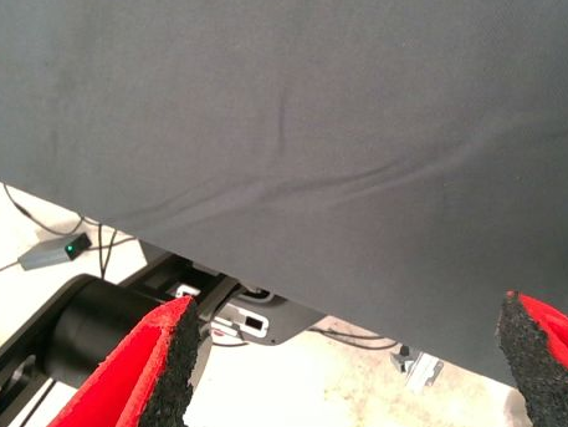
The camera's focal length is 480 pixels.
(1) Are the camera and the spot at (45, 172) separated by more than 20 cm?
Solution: Yes.
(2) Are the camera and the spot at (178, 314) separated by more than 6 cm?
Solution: Yes.
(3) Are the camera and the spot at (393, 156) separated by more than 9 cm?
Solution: Yes.
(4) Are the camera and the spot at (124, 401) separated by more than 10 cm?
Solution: No.
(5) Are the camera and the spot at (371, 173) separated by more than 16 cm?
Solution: Yes.
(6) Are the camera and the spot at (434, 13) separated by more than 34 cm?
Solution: No.
